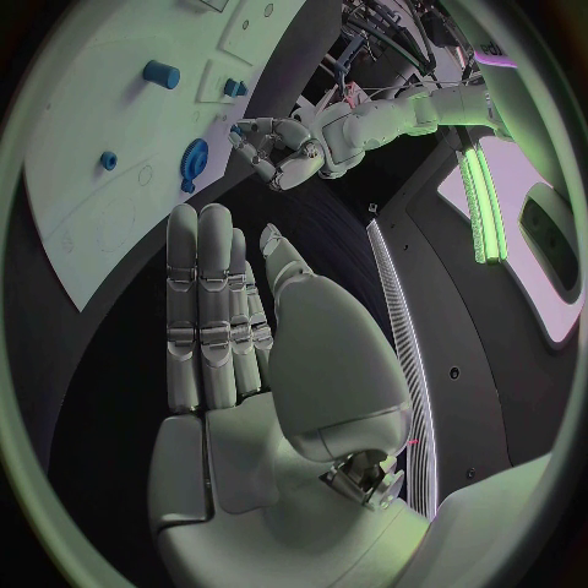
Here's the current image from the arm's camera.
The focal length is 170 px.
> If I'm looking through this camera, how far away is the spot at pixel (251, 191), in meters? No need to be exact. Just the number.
1.2
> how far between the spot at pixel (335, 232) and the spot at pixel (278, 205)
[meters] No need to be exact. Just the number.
0.8
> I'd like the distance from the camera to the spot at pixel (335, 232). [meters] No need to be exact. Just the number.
1.8
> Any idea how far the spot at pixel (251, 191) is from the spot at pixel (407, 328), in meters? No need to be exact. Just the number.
1.9
